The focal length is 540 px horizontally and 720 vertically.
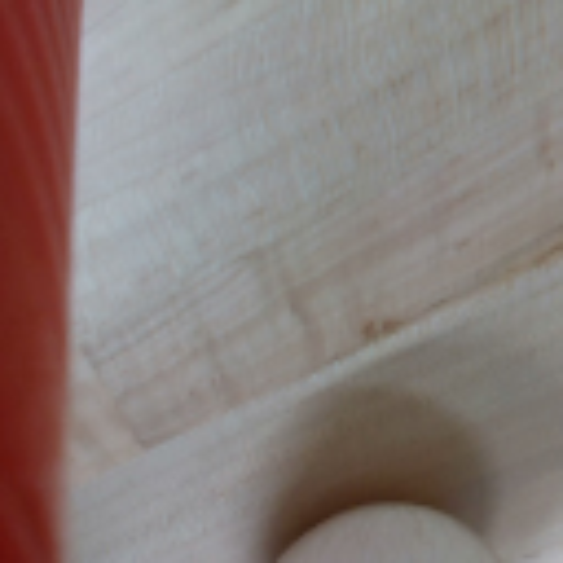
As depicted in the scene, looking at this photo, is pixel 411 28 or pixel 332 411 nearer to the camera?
pixel 411 28

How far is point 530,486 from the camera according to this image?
0.561ft

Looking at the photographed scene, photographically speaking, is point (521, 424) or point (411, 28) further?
point (521, 424)

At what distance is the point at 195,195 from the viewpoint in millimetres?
118

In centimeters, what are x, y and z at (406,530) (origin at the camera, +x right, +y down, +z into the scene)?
(3.5, 5.2, 15.3)

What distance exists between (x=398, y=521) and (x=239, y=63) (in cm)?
10.5

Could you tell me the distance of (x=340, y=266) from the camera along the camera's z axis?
129 millimetres

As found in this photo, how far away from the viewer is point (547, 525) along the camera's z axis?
0.182 metres

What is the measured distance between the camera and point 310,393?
0.481 feet

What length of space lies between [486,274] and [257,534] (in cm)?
9.4

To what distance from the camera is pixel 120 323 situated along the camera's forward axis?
5.18 inches

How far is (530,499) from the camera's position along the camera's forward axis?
0.175 m

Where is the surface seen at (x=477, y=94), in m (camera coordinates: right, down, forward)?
(0.040, -0.028, 0.112)

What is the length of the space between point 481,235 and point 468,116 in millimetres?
23

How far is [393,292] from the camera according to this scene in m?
0.133

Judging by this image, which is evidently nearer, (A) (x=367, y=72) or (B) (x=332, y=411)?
(A) (x=367, y=72)

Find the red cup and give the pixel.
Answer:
(32,266)

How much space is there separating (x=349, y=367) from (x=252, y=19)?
72mm
